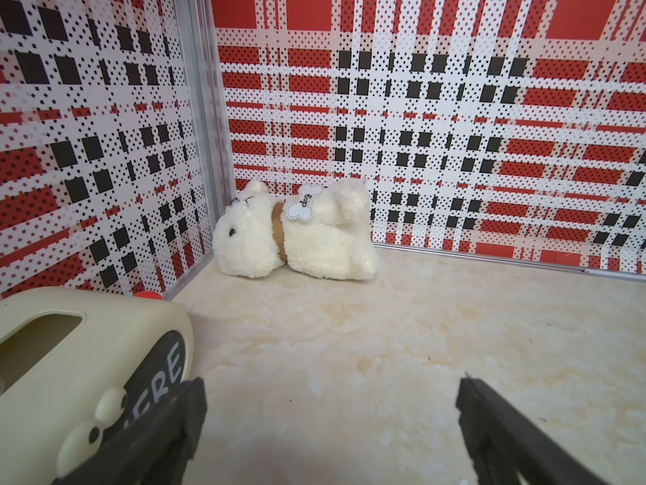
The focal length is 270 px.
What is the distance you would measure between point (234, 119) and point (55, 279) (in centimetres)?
33.8

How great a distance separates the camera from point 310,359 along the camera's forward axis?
28.2 centimetres

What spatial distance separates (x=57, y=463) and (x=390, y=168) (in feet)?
1.59

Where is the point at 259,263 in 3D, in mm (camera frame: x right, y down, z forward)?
(-82, 25, 357)

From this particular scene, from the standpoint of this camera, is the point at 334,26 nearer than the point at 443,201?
Yes

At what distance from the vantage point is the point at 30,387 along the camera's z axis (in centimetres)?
13.9

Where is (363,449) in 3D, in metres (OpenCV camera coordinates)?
(0.032, 0.151, 0.213)

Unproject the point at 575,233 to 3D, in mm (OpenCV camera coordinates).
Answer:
(458, -16, 482)

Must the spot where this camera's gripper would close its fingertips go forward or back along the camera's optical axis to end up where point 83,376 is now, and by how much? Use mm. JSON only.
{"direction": "forward", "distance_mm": 52}

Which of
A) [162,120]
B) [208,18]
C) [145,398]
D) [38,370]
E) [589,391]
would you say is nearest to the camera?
[38,370]

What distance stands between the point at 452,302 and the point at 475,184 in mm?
225

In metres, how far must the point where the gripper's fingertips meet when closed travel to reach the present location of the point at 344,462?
0.15

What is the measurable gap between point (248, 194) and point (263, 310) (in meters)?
0.15

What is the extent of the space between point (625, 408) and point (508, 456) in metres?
0.30

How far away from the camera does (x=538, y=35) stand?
36.6 centimetres

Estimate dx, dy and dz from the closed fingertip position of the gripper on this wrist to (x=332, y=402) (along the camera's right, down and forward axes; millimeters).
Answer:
(7, 84, 148)

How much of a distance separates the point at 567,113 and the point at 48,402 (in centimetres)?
62.4

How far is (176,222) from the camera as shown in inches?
17.59

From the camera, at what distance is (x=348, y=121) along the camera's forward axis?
460 mm

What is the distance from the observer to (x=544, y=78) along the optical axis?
388mm

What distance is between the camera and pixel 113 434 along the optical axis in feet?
0.52

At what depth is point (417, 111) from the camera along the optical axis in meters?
0.44

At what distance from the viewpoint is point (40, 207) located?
10.11 inches

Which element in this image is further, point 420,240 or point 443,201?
point 420,240

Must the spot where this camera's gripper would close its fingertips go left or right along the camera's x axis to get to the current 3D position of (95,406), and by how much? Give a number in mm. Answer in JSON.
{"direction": "left", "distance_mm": 120}

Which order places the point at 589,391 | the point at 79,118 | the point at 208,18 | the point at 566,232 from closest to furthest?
the point at 589,391, the point at 79,118, the point at 208,18, the point at 566,232
